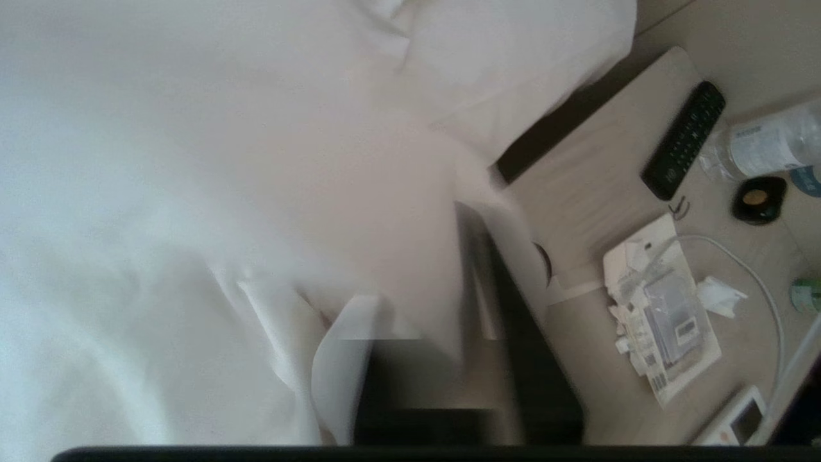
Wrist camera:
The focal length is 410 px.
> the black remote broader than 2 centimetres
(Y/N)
Y
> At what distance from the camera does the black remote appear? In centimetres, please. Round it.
47 centimetres
